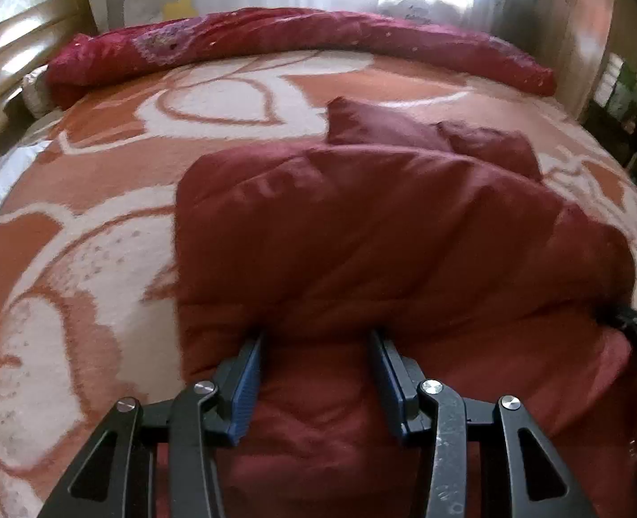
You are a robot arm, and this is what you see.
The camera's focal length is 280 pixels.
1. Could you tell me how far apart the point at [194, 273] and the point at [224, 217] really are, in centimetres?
It's about 2.8 cm.
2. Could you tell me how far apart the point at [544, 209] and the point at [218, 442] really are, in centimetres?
It's about 17.1 cm.
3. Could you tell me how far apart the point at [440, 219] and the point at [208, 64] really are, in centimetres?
It's about 69.6 cm.
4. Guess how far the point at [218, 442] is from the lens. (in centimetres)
Approximately 6.2 cm.
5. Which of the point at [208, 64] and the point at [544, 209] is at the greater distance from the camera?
The point at [208, 64], I'd say.
